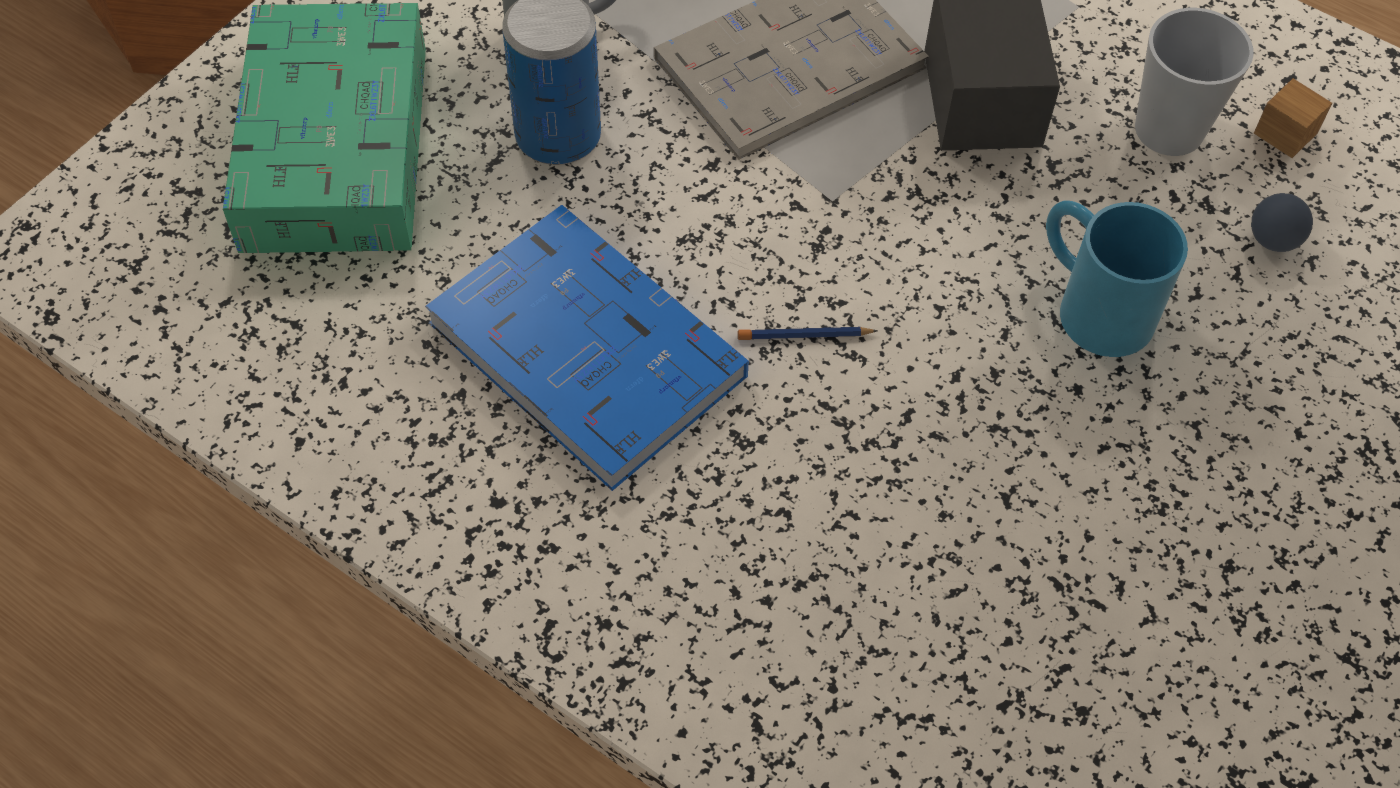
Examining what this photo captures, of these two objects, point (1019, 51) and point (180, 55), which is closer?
point (1019, 51)

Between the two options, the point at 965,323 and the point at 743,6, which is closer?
the point at 965,323

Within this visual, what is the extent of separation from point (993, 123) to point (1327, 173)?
260 mm

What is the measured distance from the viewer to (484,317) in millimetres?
1189

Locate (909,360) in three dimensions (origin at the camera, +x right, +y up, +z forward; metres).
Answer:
(0.147, 0.024, 1.202)

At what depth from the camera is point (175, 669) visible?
2.02 m

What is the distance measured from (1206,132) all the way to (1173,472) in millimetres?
290

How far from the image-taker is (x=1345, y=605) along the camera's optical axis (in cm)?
110.7

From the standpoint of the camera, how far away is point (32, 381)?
7.306 ft

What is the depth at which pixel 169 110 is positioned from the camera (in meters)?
1.31

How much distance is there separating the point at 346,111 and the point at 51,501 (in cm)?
110.0

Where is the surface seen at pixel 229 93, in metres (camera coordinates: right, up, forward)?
(-0.364, 0.233, 1.323)

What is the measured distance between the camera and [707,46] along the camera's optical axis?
1.34 m

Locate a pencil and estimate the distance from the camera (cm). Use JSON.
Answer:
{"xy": [803, 333], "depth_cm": 120.5}

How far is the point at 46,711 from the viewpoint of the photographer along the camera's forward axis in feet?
6.52

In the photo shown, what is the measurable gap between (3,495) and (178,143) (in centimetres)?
101.8

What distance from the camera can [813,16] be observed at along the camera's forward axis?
1357 millimetres

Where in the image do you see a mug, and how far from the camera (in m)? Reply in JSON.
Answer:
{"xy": [1108, 297], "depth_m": 1.153}

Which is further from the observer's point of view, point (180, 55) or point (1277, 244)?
point (180, 55)
